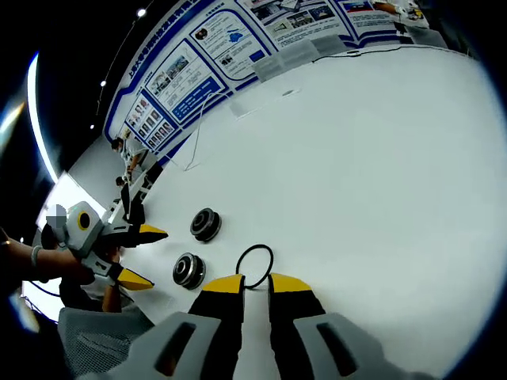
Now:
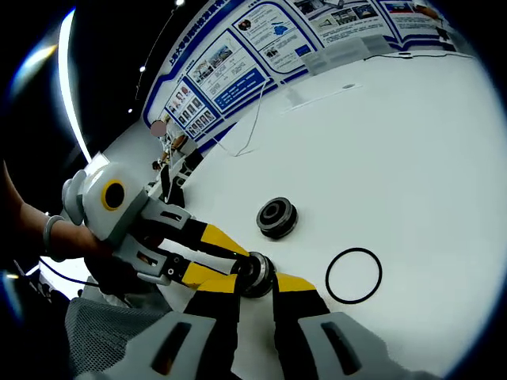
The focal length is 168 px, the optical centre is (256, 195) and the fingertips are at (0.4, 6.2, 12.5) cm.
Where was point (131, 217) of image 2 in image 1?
[95, 235]
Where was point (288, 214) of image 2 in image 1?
[211, 220]
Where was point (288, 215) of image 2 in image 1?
[211, 222]
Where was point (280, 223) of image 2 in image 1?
[205, 229]
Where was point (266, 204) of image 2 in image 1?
[196, 215]
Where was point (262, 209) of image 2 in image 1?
[194, 219]
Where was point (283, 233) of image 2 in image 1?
[210, 236]
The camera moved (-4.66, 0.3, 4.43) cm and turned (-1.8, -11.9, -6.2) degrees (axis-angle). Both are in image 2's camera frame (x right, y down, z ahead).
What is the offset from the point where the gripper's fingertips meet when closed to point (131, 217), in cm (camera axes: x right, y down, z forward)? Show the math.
Match in image 1: (95, 235)
Lens distortion: too large to triangulate
Estimated depth ≈ 13.7 cm
Right of the camera ≈ -12.8 cm
Down from the camera ≈ 2.2 cm
From the fingertips = (right, down, depth) − fingertips = (-12.8, 2.2, 13.7) − (0.4, 6.2, 12.5) = (-13.2, -4.0, 1.2) cm
Between the fingers? no
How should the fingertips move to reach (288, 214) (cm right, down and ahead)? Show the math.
Match in image 1: (211, 220)
Lens distortion: too large to triangulate
Estimated depth ≈ 15.8 cm
Right of the camera = (x − centre x) × depth ÷ focal length = (288 − 256) × 15.8 ÷ 168 = 3.0 cm
Down from the camera = (y − centre y) × depth ÷ focal length = (214 − 195) × 15.8 ÷ 168 = 1.8 cm
From the fingertips = (right, down, depth) − fingertips = (3.0, 1.8, 15.8) − (0.4, 6.2, 12.5) = (2.6, -4.4, 3.3) cm
Between the fingers? no
